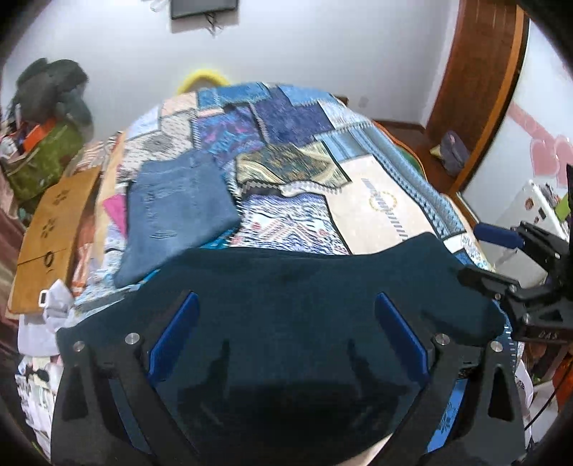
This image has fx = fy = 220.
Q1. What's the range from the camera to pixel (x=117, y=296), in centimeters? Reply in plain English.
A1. Approximately 26.8 cm.

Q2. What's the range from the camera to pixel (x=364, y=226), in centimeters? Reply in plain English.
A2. Approximately 35.3 cm.

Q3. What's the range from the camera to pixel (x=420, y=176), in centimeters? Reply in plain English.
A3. Approximately 42.5 cm.

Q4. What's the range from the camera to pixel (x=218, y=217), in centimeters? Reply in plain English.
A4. Approximately 30.9 cm.

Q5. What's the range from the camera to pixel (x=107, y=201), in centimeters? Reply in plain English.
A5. Approximately 38.0 cm.

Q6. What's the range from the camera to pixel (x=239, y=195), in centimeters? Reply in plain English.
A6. Approximately 37.4 cm.

